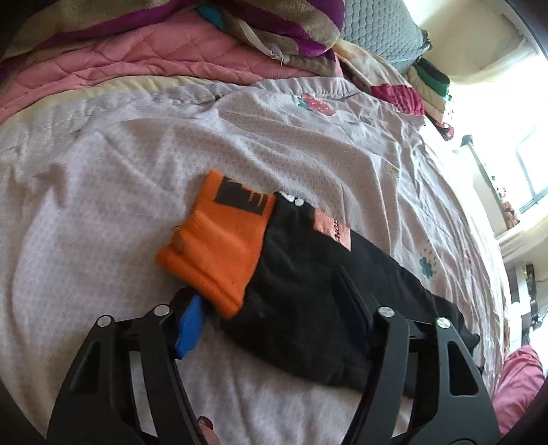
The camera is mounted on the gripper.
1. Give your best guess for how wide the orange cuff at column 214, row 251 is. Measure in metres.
0.046 m
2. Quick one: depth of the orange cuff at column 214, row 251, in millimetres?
106 mm
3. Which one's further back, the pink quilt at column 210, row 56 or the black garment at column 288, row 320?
the pink quilt
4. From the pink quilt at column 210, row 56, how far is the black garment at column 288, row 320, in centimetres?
29.7 cm
